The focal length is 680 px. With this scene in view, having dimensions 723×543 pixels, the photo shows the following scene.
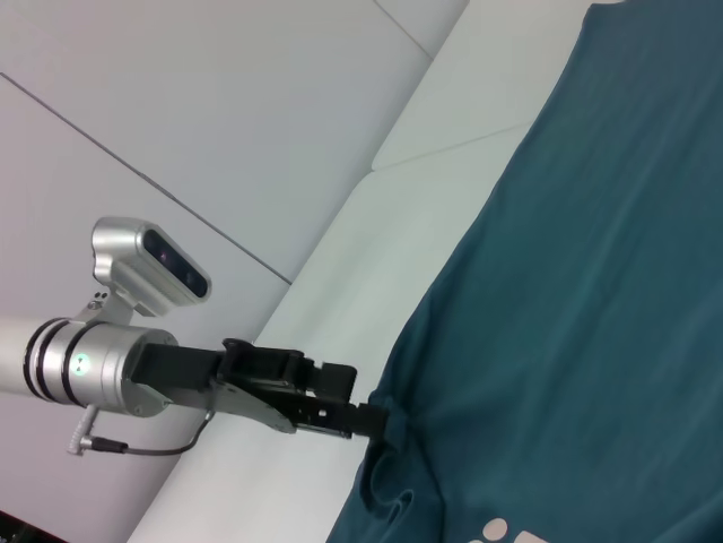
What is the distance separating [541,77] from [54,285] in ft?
2.00

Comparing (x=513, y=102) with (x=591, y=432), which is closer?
(x=591, y=432)

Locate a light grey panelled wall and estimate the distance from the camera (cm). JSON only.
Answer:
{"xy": [193, 126], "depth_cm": 90.5}

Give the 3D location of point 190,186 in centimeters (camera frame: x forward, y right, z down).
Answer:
(90.5, -23.4, -11.8)

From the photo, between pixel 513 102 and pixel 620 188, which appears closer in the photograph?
pixel 620 188

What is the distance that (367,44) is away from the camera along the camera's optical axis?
3.326 feet

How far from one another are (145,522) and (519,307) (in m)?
0.59

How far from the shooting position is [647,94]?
0.51 m

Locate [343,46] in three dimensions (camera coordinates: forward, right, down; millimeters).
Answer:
(996, -34, -331)

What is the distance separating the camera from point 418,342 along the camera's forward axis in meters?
0.54

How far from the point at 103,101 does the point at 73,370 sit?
1.670 ft

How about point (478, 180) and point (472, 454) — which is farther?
point (478, 180)

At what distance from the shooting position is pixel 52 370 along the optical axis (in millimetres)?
453

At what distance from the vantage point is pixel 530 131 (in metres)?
0.62

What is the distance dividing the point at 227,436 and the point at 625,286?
527 millimetres

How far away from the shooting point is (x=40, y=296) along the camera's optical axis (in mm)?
829

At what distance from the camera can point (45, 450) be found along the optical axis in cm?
83.7

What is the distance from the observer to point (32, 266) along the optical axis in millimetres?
824
